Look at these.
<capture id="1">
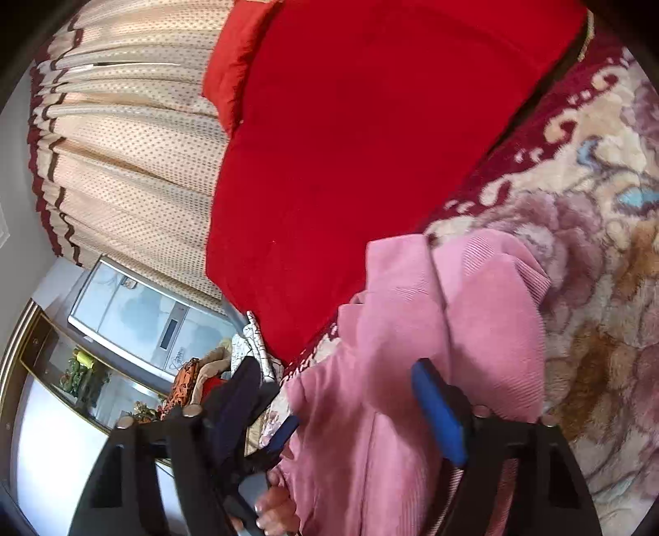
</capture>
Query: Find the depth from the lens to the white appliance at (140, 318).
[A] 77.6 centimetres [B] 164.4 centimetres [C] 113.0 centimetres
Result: [C] 113.0 centimetres
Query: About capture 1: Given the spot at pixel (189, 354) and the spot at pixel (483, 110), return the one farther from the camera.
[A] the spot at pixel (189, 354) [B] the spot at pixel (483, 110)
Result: [A] the spot at pixel (189, 354)
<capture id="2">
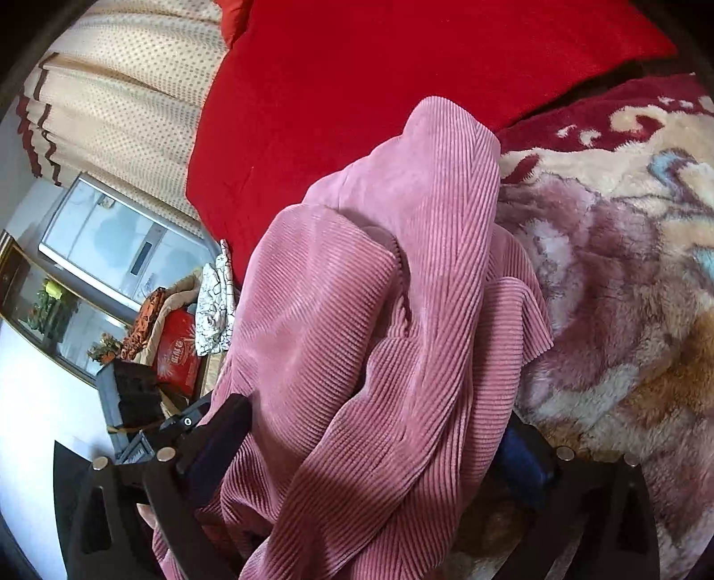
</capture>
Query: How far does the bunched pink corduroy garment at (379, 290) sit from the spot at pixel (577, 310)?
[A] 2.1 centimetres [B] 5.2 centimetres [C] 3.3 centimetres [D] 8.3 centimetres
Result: [D] 8.3 centimetres
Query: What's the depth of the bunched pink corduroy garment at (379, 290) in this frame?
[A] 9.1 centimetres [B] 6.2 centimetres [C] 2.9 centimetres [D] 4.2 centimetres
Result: [A] 9.1 centimetres
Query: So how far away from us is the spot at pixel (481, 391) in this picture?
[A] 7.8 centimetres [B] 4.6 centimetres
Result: [A] 7.8 centimetres
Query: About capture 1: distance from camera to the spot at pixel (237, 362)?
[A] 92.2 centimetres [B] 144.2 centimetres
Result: [A] 92.2 centimetres
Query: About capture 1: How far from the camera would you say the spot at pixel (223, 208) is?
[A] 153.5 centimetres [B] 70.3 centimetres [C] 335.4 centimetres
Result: [B] 70.3 centimetres
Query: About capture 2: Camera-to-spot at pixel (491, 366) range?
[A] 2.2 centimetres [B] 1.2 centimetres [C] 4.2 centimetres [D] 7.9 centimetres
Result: [D] 7.9 centimetres
